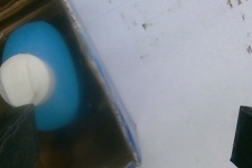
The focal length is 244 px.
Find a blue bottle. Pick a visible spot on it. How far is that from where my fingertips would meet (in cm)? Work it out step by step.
Where the fingertips would meet: pixel (131, 116), depth ≈ 11.4 cm
Blue bottle: pixel (60, 85), depth ≈ 16.3 cm
Forward = object depth − fingertip depth = 16.3 − 11.4 = 4.9 cm
Right of the fingertips ≈ -4.3 cm
Down from the fingertips ≈ -1.7 cm
Straight-line distance = √(forward² + right² + down²) = √(4.9² + (-4.3)² + (-1.7)²) = 6.7 cm
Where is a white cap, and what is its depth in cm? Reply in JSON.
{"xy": [25, 80], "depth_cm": 13.7}
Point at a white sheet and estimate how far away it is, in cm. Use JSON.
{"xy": [186, 77], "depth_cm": 33.0}
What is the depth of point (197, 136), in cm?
33.3
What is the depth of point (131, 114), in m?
0.336
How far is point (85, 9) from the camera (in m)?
0.333
